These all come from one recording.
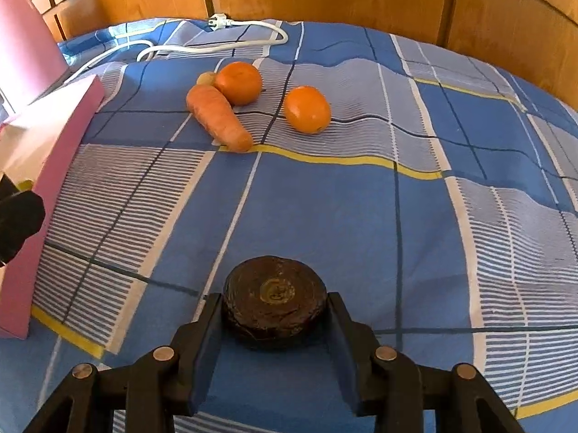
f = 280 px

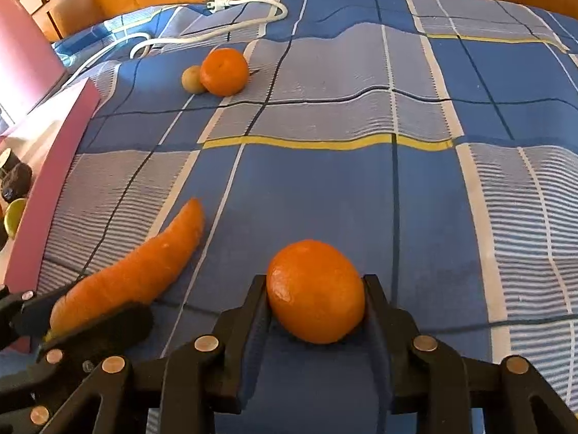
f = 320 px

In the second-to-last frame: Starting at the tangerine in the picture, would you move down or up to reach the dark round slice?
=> down
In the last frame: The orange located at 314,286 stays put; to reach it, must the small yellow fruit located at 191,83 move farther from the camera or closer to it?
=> closer
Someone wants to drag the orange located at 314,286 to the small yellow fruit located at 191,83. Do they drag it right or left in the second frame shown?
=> left
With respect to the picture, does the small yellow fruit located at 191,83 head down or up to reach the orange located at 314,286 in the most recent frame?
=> down
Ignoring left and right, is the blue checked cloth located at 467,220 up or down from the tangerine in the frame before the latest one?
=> down
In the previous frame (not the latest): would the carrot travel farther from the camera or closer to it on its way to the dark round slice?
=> closer
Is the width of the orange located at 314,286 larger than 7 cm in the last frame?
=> Nope.
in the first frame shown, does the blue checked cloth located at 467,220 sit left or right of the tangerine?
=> right
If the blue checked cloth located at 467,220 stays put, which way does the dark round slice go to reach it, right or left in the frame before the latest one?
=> right
